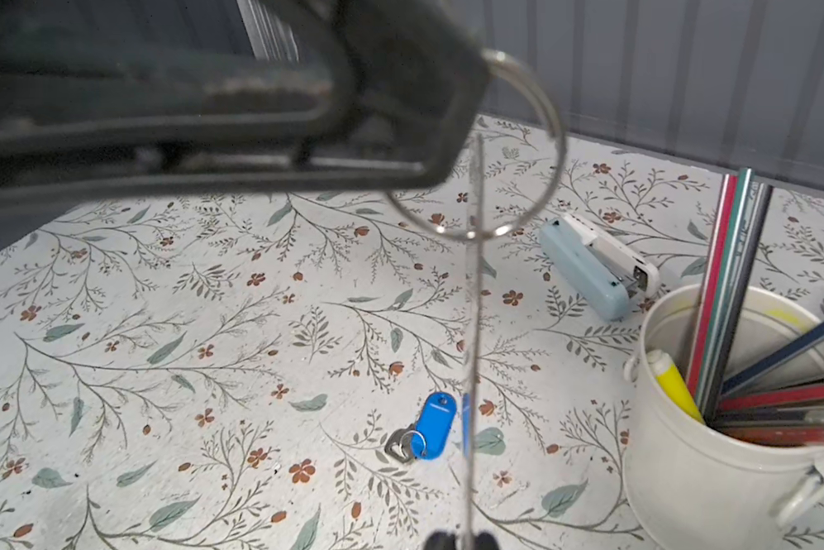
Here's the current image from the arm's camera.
(1) From the camera's angle, does the white cup head right if it's pushed away from the stapler?
Solution: Yes.
(2) If two balls were rolled at equal speed straight from the camera, one to the white cup and one to the stapler, which object would be hit later, the stapler or the white cup?
Solution: The stapler.
(3) Would shifting the white cup a little to the left in the picture bring it closer to the stapler there?
Solution: Yes.
